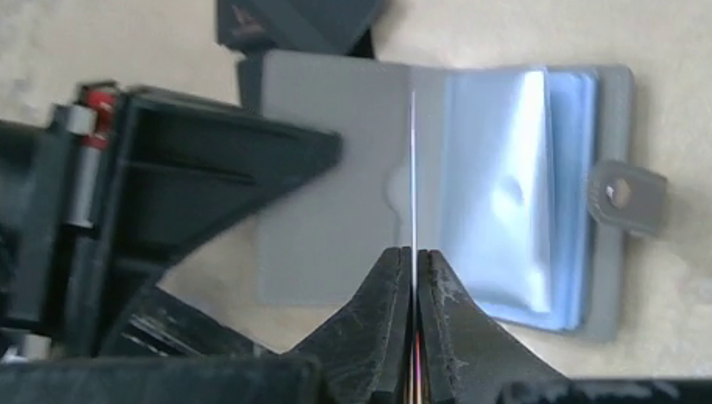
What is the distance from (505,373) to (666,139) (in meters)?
0.196

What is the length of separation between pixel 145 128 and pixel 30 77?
0.826ft

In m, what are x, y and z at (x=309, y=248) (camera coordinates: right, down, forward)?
(-0.020, 0.020, 0.301)

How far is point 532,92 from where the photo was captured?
251 mm

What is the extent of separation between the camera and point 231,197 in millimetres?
275

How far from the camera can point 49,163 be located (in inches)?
9.66

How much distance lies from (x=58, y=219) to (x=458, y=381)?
20.8 cm

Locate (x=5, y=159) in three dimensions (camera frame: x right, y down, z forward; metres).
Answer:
(-0.124, -0.015, 0.252)

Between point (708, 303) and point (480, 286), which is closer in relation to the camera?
point (708, 303)

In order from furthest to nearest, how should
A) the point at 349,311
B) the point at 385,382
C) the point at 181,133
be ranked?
1. the point at 181,133
2. the point at 349,311
3. the point at 385,382

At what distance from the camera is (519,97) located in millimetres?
255

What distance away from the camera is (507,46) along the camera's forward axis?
0.278 metres

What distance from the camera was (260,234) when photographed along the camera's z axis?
0.298 metres

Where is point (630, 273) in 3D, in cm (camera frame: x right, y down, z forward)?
(10.5, 2.8, 25.3)

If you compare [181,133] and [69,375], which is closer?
[69,375]

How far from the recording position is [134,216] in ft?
0.869

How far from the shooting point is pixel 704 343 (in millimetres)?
239

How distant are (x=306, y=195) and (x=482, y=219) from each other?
76 millimetres

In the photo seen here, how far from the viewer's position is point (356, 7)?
0.304 m

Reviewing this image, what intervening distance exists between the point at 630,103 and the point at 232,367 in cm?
23.9

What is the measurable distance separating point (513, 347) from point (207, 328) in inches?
12.24

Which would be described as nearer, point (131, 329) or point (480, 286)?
point (480, 286)

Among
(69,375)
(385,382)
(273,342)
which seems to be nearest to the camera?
(69,375)
